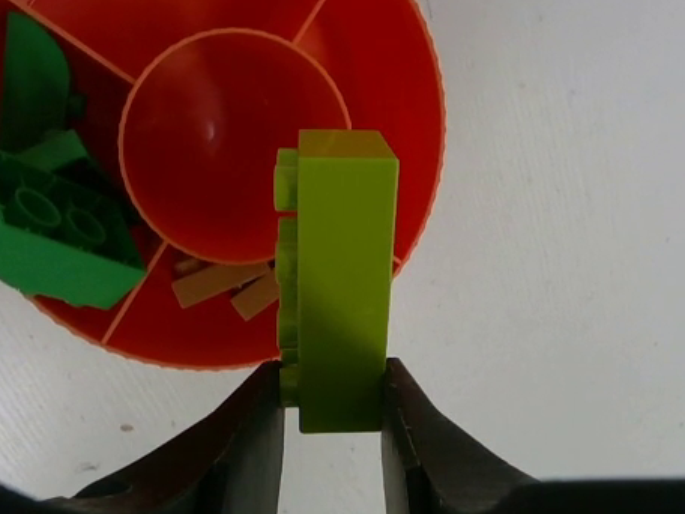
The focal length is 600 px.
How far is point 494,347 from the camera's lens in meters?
0.361

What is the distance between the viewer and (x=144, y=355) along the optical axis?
0.190m

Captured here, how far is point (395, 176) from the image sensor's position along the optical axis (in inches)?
4.55

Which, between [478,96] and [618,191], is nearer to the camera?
[478,96]

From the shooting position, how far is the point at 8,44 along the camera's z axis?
0.172m

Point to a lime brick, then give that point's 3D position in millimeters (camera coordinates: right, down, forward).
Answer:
[344,269], at (1, 3, 121)

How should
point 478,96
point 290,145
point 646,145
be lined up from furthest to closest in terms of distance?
point 646,145
point 478,96
point 290,145

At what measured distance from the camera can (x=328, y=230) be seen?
11.8 cm

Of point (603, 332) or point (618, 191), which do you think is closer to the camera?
point (618, 191)

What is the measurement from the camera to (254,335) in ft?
0.690

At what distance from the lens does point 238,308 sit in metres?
0.201

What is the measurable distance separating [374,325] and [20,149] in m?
0.126

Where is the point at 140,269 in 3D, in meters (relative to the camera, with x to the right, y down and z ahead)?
(-0.060, 0.004, 0.178)

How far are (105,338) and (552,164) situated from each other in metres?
0.260

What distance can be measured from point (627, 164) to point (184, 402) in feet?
0.955

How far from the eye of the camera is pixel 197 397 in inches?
11.86

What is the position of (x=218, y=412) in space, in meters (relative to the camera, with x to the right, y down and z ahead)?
(-0.023, 0.028, 0.107)

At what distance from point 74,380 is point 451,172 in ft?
0.705
